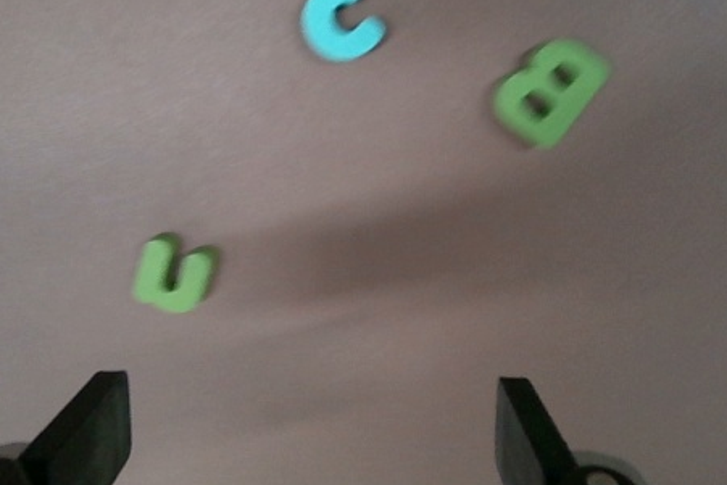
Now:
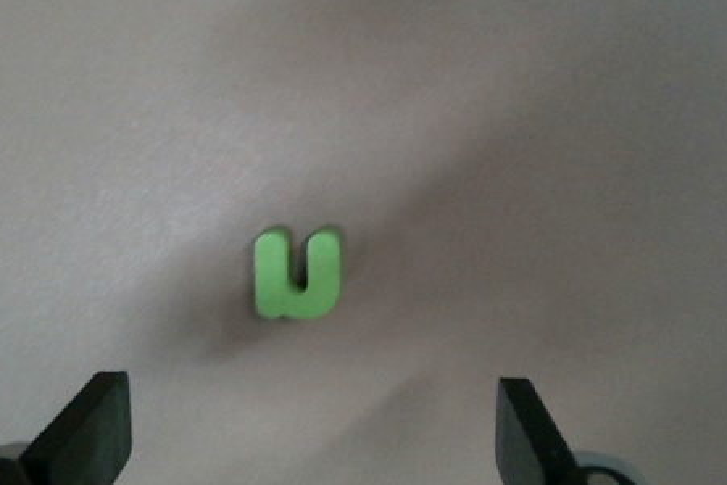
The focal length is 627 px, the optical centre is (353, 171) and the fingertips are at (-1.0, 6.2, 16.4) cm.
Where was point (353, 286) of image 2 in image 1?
[215, 297]
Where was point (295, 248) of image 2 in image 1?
[178, 257]
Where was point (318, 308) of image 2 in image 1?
[180, 306]
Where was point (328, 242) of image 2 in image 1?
[202, 262]
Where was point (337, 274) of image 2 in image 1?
[204, 286]
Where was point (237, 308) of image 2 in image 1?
[117, 287]
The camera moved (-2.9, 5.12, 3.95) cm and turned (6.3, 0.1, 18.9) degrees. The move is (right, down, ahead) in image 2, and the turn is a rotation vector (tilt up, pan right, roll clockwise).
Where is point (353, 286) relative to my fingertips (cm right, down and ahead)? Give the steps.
Match in image 1: (215, 297)
Lens distortion: small
Without the rotation = (215, 297) rotated by (-6.3, -0.1, -18.9) degrees = (271, 409)
Shift in y = 409 - 286 = 123 px
Pixels from centre = 409 - 171 = 238 px
Depth = (focal length * move down - pixels from centre * move ahead) / shift = (627 * 5.12 - 238 * 3.95) / 123 = (3210.24 - 940.1) / 123 = 2270.14 / 123 = 18.5 cm
Right of the camera = (x - centre x) * depth / focal length = (353 - 353) * 18.5 / 627 = 0.0 cm
Down from the camera = (y - centre y) * depth / focal length = (286 - 171) * 18.5 / 627 = 3.4 cm
From the fingertips = (right, down, depth) - fingertips = (0.0, 3.4, 18.5) - (-1.0, 6.2, 16.4) = (1.0, -2.8, 2.1) cm
Between the fingers? no
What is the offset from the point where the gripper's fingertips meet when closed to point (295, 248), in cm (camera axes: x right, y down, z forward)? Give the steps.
Match in image 1: (178, 257)
Lens distortion: small
Without the rotation = (178, 257) rotated by (-6.3, -0.1, -18.9) degrees = (222, 382)
Shift in y = 382 - 248 = 134 px
Pixels from centre = 382 - 171 = 211 px
Depth = (focal length * move down - pixels from centre * move ahead) / shift = (627 * 5.12 - 211 * 3.95) / 134 = (3210.24 - 833.45) / 134 = 2376.79 / 134 = 17.7 cm
Right of the camera = (x - centre x) * depth / focal length = (295 - 353) * 17.7 / 627 = -1.6 cm
Down from the camera = (y - centre y) * depth / focal length = (248 - 171) * 17.7 / 627 = 2.2 cm
From the fingertips = (right, down, depth) - fingertips = (-1.6, 2.2, 17.7) - (-1.0, 6.2, 16.4) = (-0.6, -4.0, 1.3) cm
Between the fingers? no
